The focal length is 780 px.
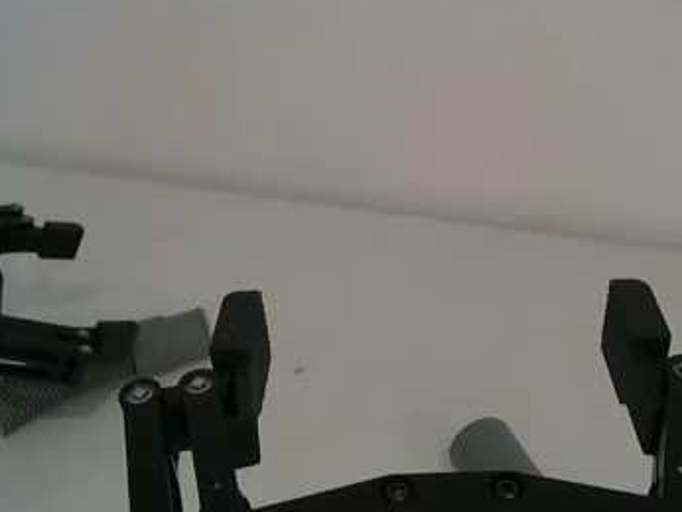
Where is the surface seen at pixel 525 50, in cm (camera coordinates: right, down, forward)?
(9.7, -10.8, 39.7)

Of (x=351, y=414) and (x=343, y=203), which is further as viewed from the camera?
(x=343, y=203)

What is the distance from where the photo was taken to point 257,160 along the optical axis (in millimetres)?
487

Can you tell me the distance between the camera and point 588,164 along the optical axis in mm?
427

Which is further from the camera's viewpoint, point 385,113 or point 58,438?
point 385,113

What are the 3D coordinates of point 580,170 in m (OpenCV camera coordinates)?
(0.136, -0.049, 0.430)

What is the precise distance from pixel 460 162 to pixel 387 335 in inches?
4.77

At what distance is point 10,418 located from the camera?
339 mm

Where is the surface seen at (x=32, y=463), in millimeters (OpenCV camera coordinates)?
(-125, 85, 329)

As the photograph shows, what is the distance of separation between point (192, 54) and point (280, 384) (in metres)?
0.21

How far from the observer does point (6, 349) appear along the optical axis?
0.986 ft

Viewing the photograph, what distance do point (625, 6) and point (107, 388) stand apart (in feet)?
1.01

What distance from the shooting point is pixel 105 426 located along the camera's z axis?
345 millimetres

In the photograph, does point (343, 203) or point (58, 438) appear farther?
point (343, 203)

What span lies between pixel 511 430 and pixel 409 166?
0.18m

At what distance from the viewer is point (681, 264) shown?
1.413ft

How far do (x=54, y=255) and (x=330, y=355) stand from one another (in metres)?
0.13

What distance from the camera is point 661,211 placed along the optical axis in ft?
1.42

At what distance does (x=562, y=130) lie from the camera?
419 millimetres

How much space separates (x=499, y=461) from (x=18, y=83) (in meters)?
0.38

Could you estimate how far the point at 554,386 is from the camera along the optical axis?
1.180 ft
